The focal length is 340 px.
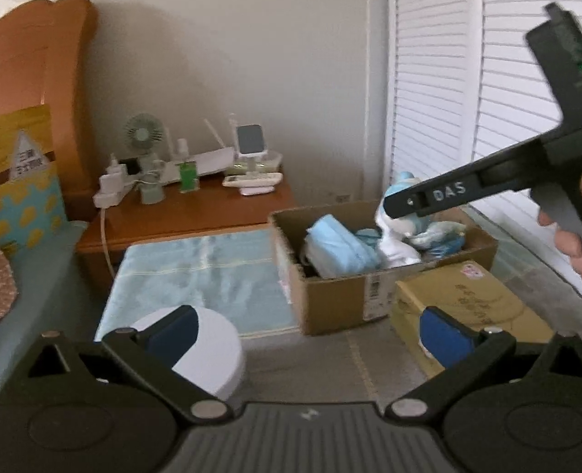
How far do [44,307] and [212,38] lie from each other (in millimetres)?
786

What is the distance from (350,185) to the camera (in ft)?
3.62

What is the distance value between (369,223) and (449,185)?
259 millimetres

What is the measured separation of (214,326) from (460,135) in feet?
1.83

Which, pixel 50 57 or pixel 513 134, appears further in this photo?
pixel 50 57

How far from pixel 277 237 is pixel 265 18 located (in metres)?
0.77

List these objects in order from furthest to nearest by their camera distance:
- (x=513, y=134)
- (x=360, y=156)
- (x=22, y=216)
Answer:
(x=360, y=156) → (x=22, y=216) → (x=513, y=134)

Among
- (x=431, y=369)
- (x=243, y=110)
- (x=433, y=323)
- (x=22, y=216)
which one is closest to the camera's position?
(x=433, y=323)

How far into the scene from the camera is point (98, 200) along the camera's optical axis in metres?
0.74

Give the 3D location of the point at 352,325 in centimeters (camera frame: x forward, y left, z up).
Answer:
(32.1, -5.9, -8.7)

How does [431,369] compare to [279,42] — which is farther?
[279,42]

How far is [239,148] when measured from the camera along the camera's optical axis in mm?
765

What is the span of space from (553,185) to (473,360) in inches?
4.73

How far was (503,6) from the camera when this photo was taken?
365mm

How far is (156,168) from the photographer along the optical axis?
76.6 cm

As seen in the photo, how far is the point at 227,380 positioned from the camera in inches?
7.86

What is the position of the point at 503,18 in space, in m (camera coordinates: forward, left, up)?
(0.378, -0.331, 0.345)

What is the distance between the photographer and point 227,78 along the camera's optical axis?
88.2 centimetres

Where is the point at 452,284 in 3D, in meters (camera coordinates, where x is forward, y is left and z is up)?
(0.276, -0.142, -0.044)

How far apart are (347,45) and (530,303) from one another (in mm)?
863

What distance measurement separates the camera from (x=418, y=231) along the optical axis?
355 mm

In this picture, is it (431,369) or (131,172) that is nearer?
(431,369)

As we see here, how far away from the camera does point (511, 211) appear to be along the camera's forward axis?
46.4cm
